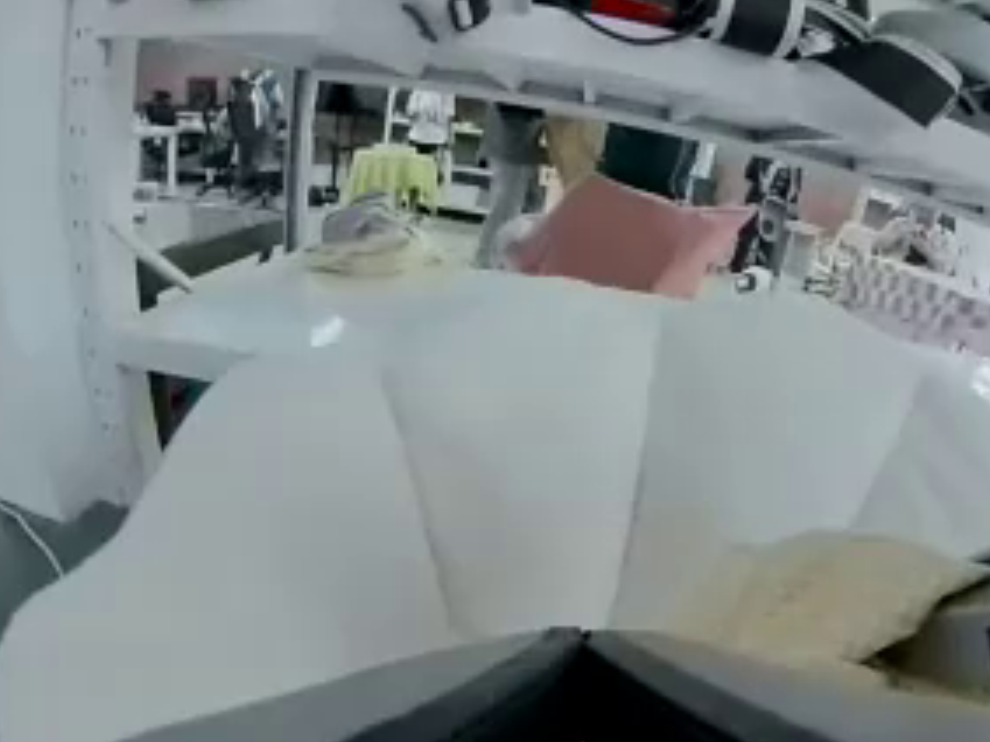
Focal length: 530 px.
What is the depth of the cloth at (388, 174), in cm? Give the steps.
True size ≈ 61.2 cm
Endpoints: (350, 171), (434, 178)
Size in the image = √((434 − 350)² + (178 − 171)²) = 84 px
Distance = focal length × true size / size in the image = 530 × 61.2 / 84 = 386.1 cm
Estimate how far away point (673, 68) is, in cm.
44.1
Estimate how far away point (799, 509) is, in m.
0.400
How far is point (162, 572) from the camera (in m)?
0.277
